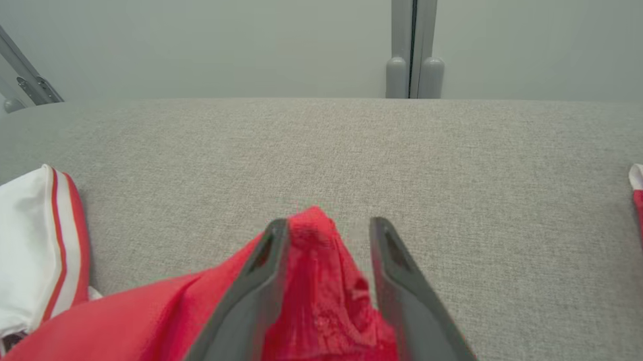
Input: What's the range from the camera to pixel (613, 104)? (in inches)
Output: It's roughly 11.6 inches from the lens.
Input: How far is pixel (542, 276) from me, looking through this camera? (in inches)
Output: The camera is 7.0 inches from pixel (542, 276).
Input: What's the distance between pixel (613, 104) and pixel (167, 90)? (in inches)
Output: Approximately 33.5 inches.
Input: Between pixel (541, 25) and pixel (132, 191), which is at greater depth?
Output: Pixel (541, 25), it's more distant.
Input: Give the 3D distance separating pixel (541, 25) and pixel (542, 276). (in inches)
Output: That's roughly 20.5 inches.
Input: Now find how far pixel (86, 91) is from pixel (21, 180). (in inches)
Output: It's about 32.0 inches.
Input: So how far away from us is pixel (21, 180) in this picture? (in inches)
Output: The depth is 9.3 inches.
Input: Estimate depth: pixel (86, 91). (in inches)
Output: Depth: 35.0 inches.
